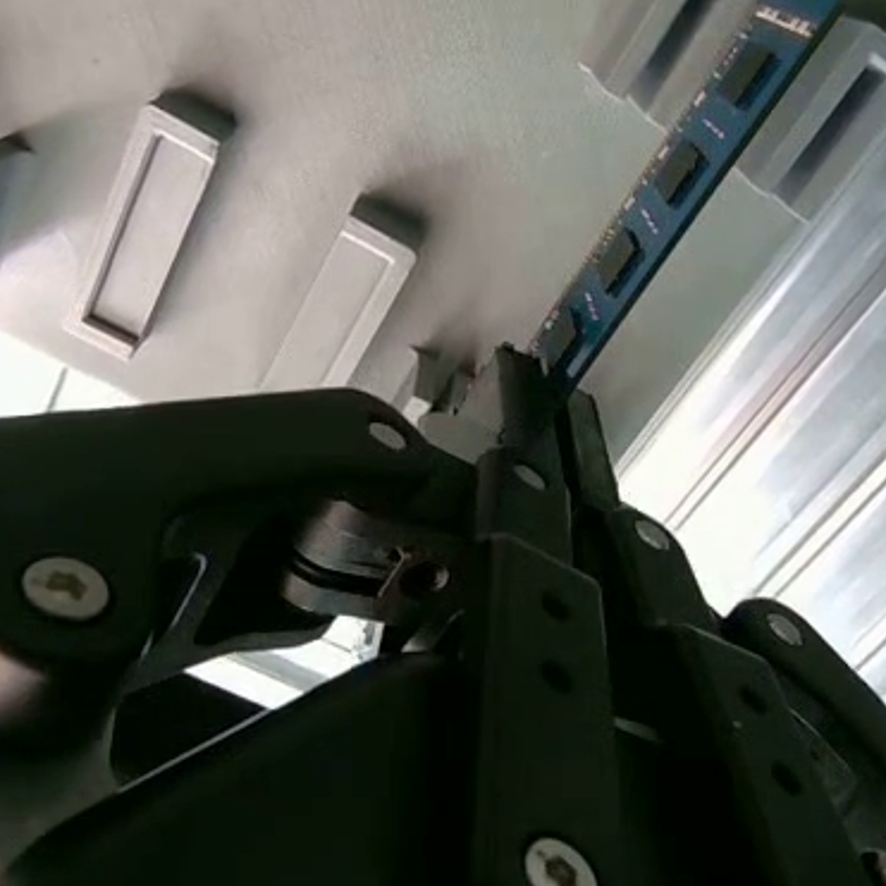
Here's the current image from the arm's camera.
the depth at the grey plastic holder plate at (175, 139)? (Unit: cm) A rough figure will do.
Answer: Depth: 20 centimetres.
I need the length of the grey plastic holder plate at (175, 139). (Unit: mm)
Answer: I'd guess 62 millimetres.
